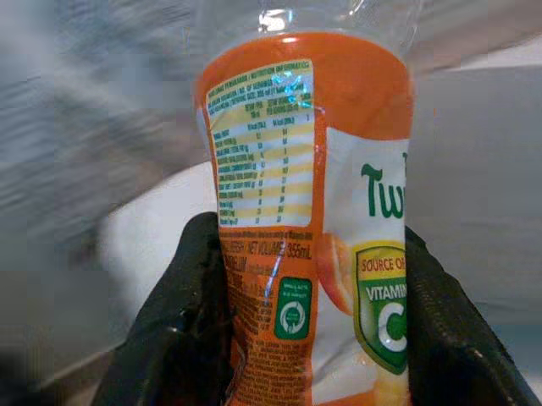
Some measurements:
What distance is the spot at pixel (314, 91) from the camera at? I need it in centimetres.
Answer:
6.2 centimetres.
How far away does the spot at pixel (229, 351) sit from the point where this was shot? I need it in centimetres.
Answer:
6.9 centimetres.
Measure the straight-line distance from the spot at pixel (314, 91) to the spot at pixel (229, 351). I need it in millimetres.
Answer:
53 millimetres.
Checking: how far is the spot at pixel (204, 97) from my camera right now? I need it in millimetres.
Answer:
74 millimetres.
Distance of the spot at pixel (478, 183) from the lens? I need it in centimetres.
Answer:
20.2 centimetres.
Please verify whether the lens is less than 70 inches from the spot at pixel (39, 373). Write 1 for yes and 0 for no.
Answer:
1
